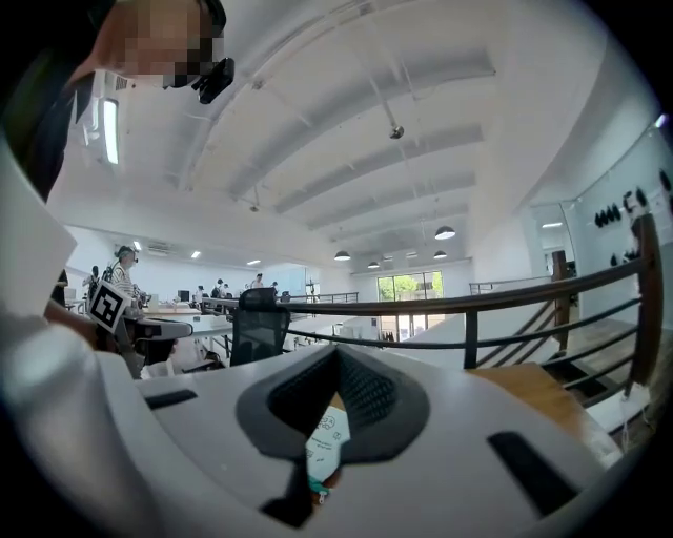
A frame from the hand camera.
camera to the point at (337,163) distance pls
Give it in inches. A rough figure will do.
It's about 122 inches away.
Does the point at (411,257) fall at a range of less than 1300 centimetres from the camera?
yes
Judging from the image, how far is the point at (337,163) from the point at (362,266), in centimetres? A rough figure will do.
roughly 395 centimetres
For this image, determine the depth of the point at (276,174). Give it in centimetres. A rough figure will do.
The depth is 323 centimetres.
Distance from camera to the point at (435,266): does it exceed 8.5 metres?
no
